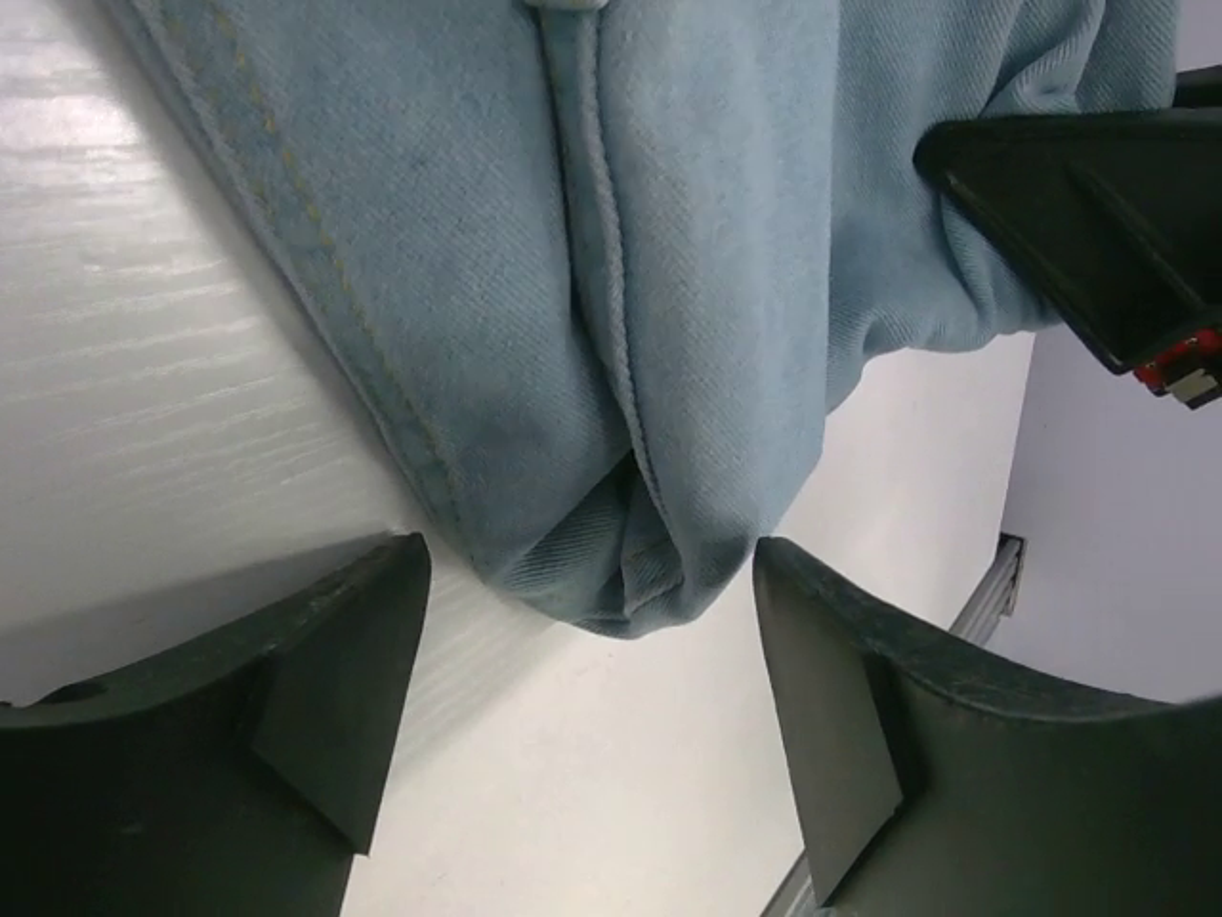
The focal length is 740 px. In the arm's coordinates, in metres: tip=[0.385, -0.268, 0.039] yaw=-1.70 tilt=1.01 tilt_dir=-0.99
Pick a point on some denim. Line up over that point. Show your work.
Denim: at (631, 554)
Where the gripper would land: (574, 538)
Error right in the picture ≈ 0.012 m
Error up in the picture ≈ -0.006 m
Picture right, in the arm's axes = (cos(yaw), sin(yaw)) = (cos(-1.70), sin(-1.70)) = (-0.129, -0.992)
Picture up, in the arm's axes = (-sin(yaw), cos(yaw)) = (0.992, -0.129)
Move = error right × picture right + error up × picture up = 0.012 × (-0.129, -0.992) + (-0.006) × (0.992, -0.129) = (-0.007, -0.011) m
Target = tip + move = (0.385, -0.268) + (-0.007, -0.011) = (0.378, -0.279) m
Length of the move = √((-0.007)² + (-0.011)²) = 0.013 m
Lined up to begin with (within 0.02 m)? 0.013 < 0.02, so yes
